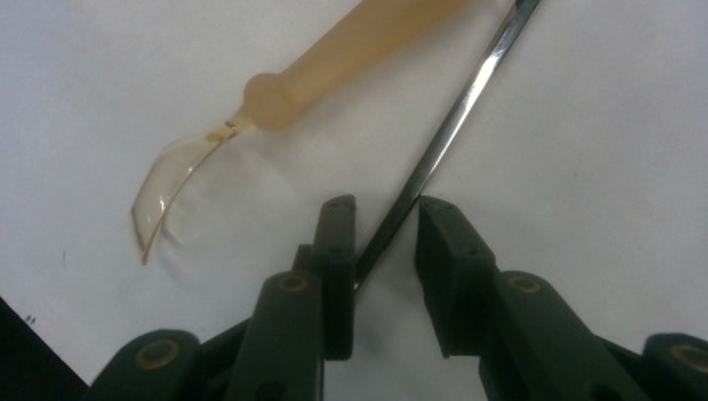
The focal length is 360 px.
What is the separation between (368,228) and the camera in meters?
0.11

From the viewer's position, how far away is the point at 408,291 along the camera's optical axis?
0.11m

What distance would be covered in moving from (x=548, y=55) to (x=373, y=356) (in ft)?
0.34

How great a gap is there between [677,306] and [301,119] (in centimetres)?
12.7

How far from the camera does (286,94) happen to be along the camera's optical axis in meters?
0.10

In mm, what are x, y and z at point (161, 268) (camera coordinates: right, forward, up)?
(-60, 112, -21)

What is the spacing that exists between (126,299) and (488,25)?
0.454 ft

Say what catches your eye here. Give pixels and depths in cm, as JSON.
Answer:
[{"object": "translucent amber plastic spoon", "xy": [334, 67], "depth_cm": 8.8}, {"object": "thin metal rod", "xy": [443, 142], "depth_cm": 10.9}]

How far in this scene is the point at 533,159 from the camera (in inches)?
4.26

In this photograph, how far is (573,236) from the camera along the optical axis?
10.9 centimetres

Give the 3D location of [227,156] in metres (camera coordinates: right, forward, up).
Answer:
(-0.038, 0.110, 0.013)

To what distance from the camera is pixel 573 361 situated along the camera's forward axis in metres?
0.05

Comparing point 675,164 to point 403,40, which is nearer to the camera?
point 403,40

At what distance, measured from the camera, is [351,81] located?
10.8cm

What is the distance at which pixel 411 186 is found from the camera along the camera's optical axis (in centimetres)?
10.9

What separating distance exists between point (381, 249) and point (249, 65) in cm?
6.8

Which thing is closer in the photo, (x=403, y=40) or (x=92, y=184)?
(x=403, y=40)

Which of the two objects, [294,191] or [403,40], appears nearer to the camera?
[403,40]
